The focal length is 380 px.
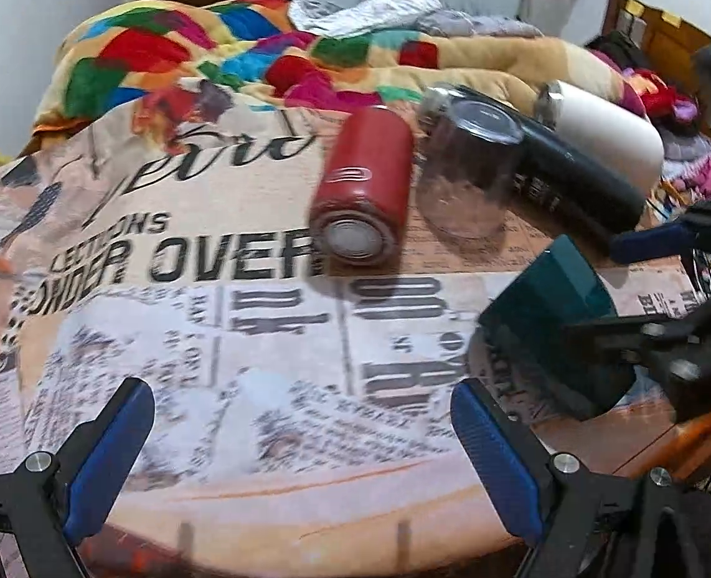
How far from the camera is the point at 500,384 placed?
20.7 centimetres

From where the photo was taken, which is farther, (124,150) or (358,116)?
(124,150)

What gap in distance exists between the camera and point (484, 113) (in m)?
0.229

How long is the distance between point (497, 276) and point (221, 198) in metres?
0.215

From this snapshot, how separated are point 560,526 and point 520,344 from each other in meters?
0.134

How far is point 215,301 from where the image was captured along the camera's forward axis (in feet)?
0.742

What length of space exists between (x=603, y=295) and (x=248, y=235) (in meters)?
0.227

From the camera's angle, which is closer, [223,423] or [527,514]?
[527,514]

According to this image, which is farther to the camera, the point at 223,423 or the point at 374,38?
the point at 374,38

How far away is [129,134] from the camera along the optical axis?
0.444 metres

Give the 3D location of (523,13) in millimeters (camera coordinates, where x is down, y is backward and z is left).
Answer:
(-1392, -1461, -938)

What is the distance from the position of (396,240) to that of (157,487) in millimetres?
189

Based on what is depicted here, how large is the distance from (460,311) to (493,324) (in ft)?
0.140

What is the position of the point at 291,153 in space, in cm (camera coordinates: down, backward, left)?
(-11.8, -31.6, 5.4)

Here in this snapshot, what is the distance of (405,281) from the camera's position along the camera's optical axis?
0.244 meters

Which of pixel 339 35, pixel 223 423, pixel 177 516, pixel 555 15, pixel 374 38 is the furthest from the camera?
pixel 555 15

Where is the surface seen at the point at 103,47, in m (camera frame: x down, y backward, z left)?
(-0.453, -0.487, 0.450)

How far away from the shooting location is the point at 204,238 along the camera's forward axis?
10.11 inches

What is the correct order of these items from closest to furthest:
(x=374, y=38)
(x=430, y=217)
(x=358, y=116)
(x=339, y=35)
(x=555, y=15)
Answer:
1. (x=358, y=116)
2. (x=430, y=217)
3. (x=374, y=38)
4. (x=339, y=35)
5. (x=555, y=15)

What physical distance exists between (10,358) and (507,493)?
0.355 metres

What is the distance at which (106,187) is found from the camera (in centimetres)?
44.9

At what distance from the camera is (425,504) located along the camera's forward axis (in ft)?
0.548

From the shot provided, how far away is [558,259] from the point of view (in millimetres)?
169
